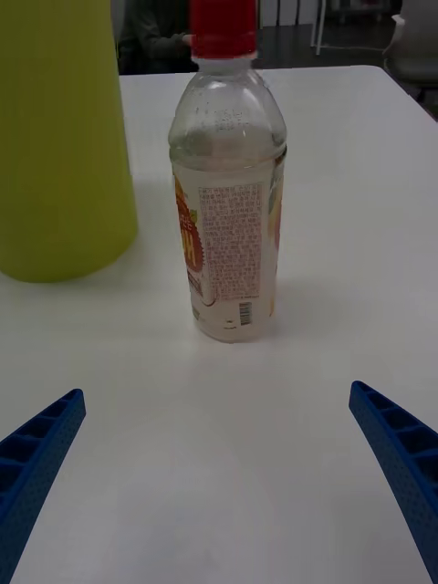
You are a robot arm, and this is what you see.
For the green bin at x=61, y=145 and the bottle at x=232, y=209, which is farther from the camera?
The green bin

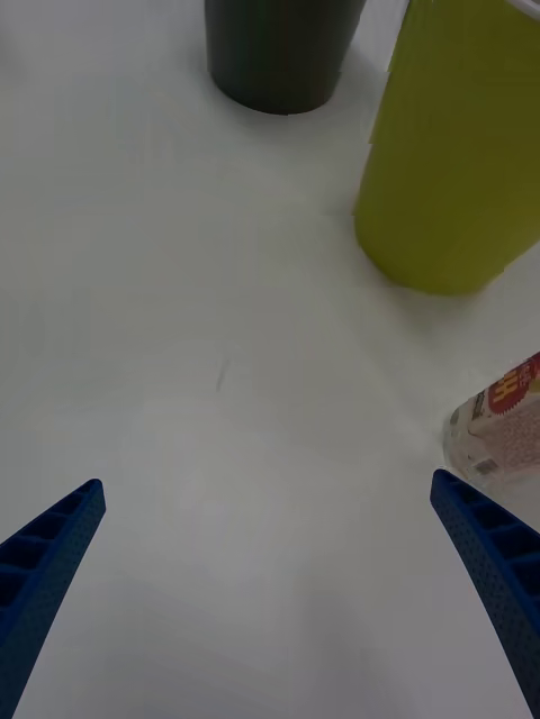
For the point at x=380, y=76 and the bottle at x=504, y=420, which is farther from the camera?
The point at x=380, y=76

